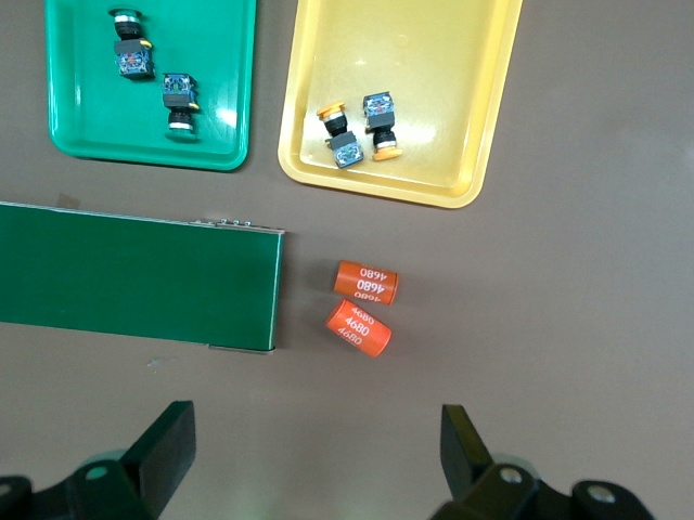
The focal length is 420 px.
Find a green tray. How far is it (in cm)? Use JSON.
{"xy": [110, 116], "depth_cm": 55.1}
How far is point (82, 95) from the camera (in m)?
0.546
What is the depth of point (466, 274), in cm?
58.9
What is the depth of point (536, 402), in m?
0.624
